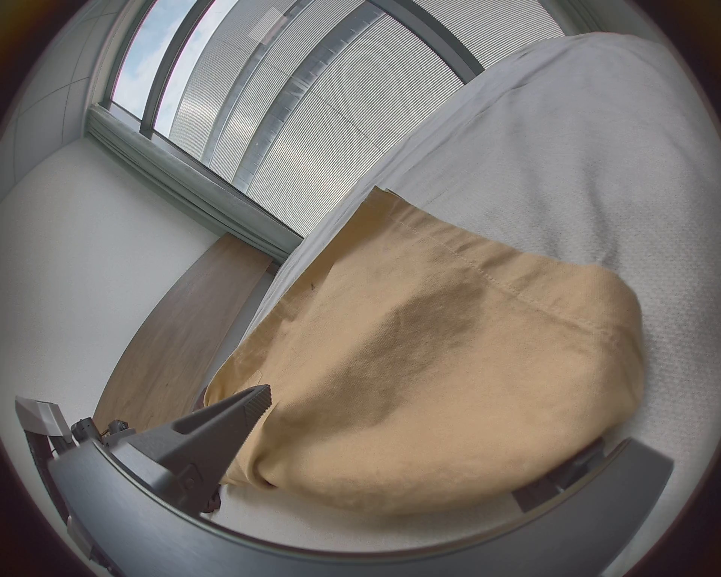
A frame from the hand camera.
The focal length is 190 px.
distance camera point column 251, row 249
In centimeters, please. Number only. 122.4
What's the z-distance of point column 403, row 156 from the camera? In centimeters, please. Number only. 42.5
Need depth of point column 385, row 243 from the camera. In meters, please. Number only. 0.153
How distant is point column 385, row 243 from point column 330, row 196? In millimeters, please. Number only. 1038
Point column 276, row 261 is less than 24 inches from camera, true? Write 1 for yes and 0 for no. 0
